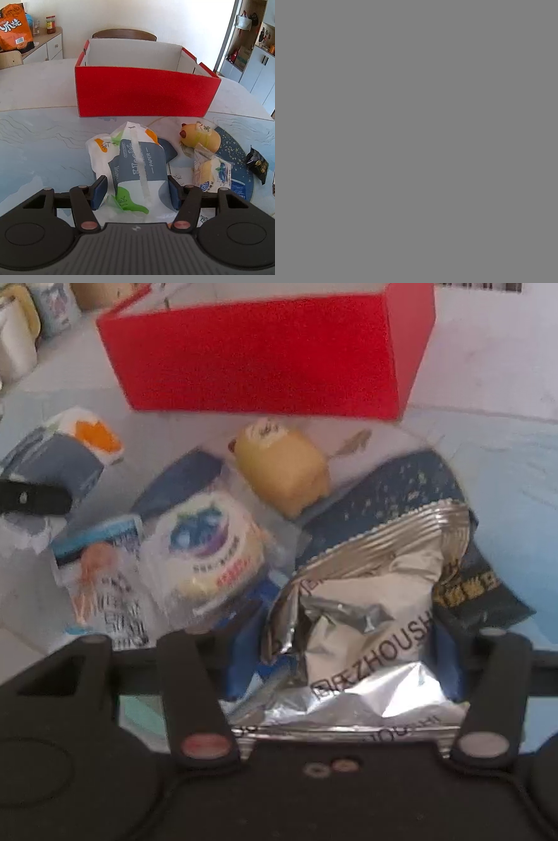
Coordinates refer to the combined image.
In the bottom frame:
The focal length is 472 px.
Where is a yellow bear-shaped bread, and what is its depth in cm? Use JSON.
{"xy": [282, 467], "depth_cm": 28.2}
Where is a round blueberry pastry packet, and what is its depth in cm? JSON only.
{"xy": [206, 549], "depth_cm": 23.9}
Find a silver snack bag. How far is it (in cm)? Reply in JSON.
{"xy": [364, 612], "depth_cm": 12.7}
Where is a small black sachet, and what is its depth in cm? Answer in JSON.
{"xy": [479, 588], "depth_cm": 21.2}
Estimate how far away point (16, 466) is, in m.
0.242
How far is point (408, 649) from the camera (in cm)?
11.9
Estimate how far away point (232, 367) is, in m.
0.367
